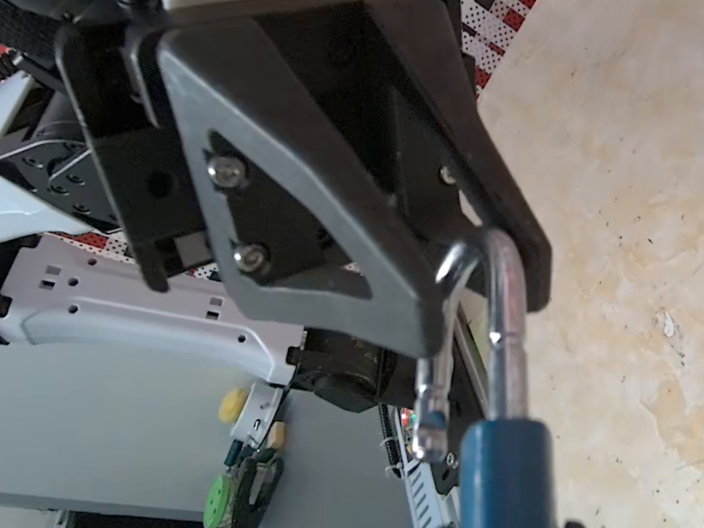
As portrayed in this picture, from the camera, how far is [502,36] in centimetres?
69.8

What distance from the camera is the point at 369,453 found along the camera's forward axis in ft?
2.133

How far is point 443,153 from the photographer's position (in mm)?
117

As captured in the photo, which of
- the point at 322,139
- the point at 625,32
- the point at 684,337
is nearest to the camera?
the point at 322,139

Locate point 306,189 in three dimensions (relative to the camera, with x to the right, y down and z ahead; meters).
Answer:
(-0.007, -0.013, 0.111)

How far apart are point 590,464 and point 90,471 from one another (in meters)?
0.870

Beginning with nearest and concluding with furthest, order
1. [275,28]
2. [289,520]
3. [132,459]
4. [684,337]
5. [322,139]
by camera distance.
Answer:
[322,139]
[275,28]
[684,337]
[289,520]
[132,459]

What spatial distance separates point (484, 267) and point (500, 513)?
0.039 m

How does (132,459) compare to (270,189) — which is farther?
(132,459)

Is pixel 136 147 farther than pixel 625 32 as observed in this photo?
No

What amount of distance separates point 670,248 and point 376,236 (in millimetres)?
321

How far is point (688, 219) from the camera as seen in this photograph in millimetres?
339

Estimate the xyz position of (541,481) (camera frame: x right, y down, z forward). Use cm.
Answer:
(2.5, 2.6, 7.2)

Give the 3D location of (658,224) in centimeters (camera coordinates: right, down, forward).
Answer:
(21.3, -2.5, 36.1)

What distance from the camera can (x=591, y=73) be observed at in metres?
0.481

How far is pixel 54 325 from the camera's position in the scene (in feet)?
1.484

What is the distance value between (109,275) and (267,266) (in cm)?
35.2

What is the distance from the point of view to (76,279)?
0.465m

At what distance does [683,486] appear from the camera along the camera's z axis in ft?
0.966

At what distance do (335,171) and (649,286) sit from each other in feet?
1.054

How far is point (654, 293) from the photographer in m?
0.348

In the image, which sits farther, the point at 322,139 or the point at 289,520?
the point at 289,520
